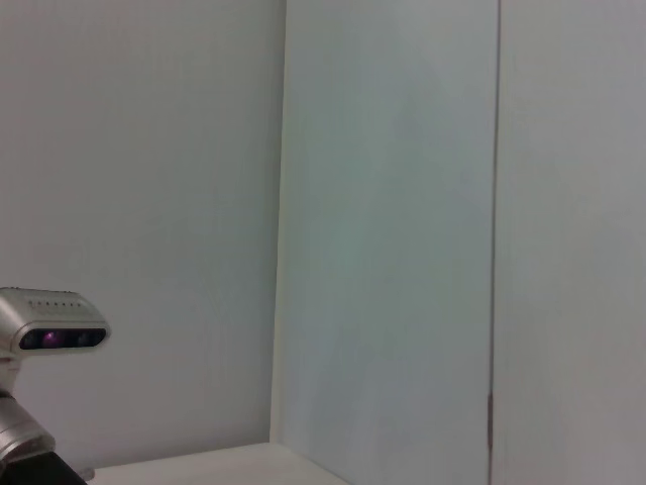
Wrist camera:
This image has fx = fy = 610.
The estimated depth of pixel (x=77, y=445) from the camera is 74.9 cm.
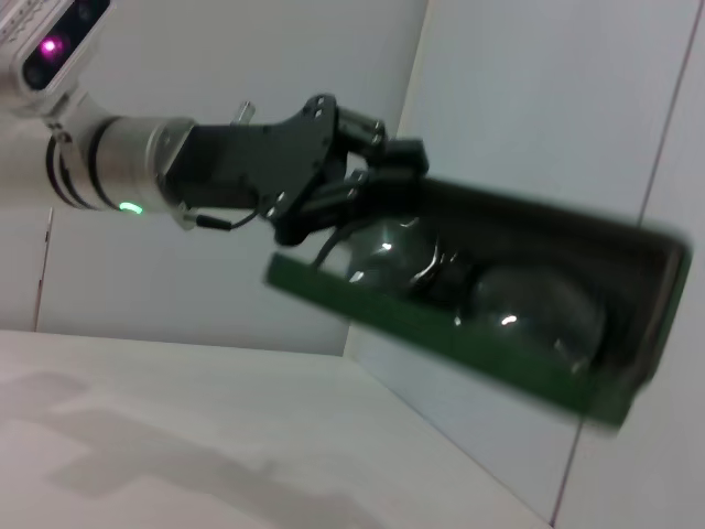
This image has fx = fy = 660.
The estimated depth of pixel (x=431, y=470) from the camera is 63.3 cm.
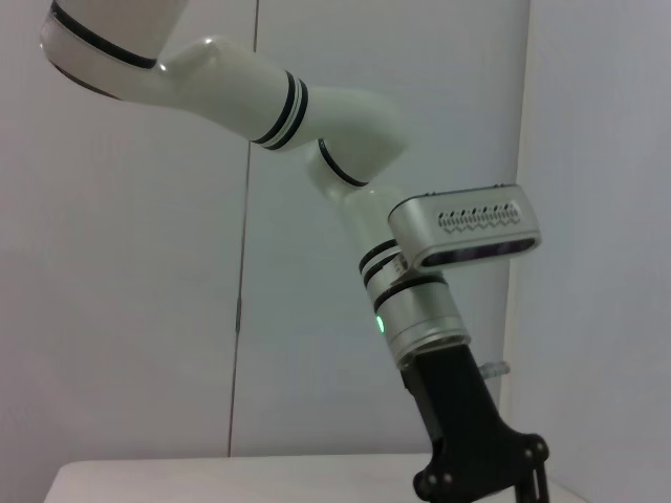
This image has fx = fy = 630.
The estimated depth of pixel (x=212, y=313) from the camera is 81.0 cm.
